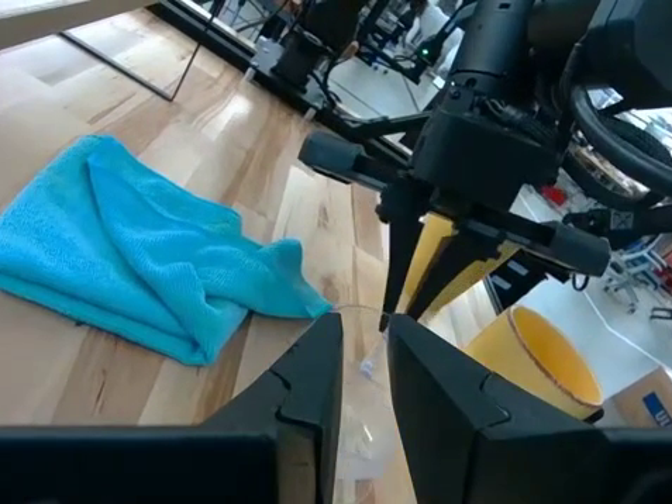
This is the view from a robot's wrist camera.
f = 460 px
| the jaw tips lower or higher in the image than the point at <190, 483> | higher |
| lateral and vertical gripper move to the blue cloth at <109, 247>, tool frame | 143 millimetres to the left, 32 millimetres down |
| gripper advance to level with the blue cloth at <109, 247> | 161 millimetres |
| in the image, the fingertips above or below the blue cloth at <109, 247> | below |
